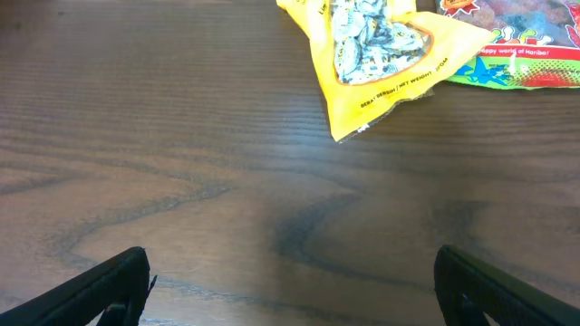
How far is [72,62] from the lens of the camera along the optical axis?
24.2 cm

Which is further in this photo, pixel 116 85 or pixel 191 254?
pixel 116 85

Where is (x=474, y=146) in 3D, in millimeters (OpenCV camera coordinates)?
(125, -10, 195)

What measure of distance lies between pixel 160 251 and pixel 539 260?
0.710ft

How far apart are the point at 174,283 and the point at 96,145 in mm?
116

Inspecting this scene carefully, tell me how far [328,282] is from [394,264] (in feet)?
0.127

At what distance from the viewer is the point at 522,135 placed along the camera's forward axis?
19.7 cm

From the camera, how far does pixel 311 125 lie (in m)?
0.207

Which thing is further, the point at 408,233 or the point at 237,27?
the point at 237,27

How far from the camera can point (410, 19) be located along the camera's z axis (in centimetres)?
19.9

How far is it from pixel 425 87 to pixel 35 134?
273mm

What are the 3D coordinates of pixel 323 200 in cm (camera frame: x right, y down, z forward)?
(2.3, 2.4, 18.3)

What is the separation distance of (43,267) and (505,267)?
266 mm

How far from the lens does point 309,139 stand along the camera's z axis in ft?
0.663

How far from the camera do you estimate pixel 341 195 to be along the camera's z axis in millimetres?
184

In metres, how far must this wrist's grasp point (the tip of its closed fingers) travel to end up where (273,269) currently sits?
0.077

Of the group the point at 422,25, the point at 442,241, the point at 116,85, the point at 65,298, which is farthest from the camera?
the point at 116,85

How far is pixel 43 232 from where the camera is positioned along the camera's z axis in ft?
0.594

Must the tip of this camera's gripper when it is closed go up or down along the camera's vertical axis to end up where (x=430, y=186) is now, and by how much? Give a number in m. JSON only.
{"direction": "up", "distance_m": 0.020}

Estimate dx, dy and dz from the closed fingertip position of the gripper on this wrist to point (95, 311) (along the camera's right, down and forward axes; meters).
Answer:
(-0.048, 0.003, -0.022)

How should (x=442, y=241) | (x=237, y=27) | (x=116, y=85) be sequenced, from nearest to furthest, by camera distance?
1. (x=442, y=241)
2. (x=116, y=85)
3. (x=237, y=27)

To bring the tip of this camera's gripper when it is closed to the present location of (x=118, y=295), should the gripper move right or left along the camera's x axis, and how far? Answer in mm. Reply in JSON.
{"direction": "left", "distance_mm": 47}

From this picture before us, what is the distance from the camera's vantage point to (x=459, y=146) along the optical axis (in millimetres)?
195

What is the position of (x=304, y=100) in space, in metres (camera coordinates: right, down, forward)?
(0.012, -0.045, 0.216)

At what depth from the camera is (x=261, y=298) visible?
160 mm

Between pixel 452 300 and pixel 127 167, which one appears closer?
pixel 452 300

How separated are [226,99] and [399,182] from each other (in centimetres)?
13.5
